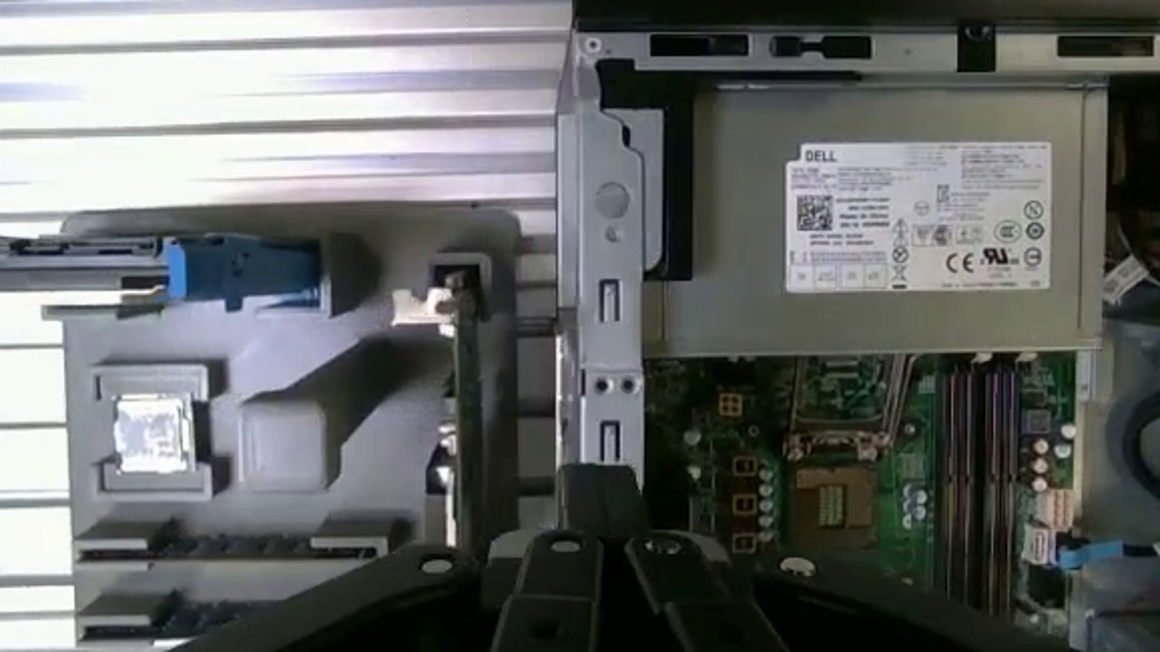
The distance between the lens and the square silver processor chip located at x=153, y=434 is 37cm.
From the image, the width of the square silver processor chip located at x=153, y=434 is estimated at 4cm.
